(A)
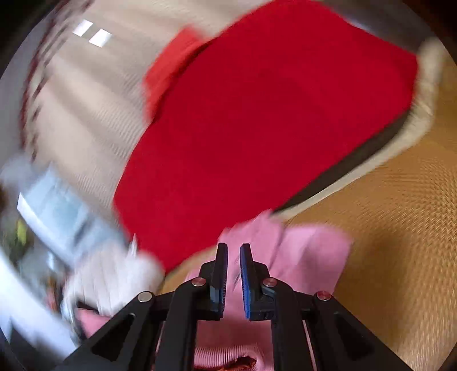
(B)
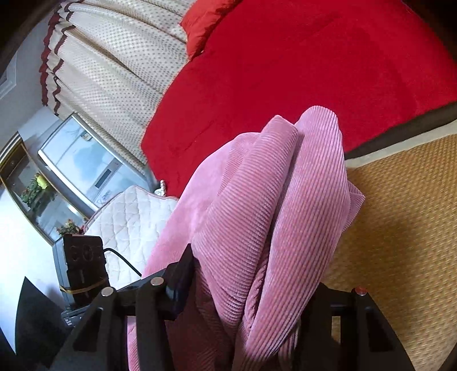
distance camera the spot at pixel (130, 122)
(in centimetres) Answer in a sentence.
Measured from the camera, the spot at pixel (130, 122) is 114.3 cm away.
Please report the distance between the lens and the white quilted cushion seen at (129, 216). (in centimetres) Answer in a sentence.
The distance from the camera to the white quilted cushion seen at (129, 216) is 86.5 cm.
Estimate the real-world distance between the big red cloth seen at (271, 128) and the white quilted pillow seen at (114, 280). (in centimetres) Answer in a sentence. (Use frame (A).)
Measured in 3D, the distance from the big red cloth seen at (271, 128) to the white quilted pillow seen at (114, 280) is 103.3 cm.
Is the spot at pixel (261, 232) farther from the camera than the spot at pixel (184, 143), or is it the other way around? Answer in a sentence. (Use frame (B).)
Of the spot at pixel (261, 232) and the spot at pixel (184, 143), the one farther from the camera is the spot at pixel (184, 143).
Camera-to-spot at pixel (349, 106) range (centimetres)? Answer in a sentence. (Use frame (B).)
The spot at pixel (349, 106) sits 30.3 cm from the camera.
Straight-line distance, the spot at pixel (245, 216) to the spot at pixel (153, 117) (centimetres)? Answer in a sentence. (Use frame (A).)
The estimated distance from the spot at pixel (153, 117) to the spot at pixel (245, 216) is 55.0 cm.
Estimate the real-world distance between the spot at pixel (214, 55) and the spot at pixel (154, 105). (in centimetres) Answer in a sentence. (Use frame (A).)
The spot at pixel (154, 105) lies at a distance from the spot at pixel (214, 55) of about 31.7 cm.
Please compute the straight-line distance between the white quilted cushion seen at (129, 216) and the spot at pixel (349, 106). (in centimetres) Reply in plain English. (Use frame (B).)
Straight-line distance, the white quilted cushion seen at (129, 216) to the spot at pixel (349, 106): 107.8 cm.
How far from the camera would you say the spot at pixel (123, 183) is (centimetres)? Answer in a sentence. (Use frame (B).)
The camera sees the spot at pixel (123, 183) at a depth of 138.8 cm.
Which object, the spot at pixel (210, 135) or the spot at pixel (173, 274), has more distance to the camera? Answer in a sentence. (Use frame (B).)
Of the spot at pixel (210, 135) and the spot at pixel (173, 274), the more distant from the viewpoint is the spot at pixel (210, 135).
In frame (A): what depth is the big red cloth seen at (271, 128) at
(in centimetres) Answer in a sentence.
The depth of the big red cloth seen at (271, 128) is 42.3 cm.
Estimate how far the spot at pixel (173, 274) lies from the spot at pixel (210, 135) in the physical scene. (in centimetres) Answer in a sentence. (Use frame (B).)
Between the spot at pixel (210, 135) and the spot at pixel (173, 274), the distance is 60.7 cm.
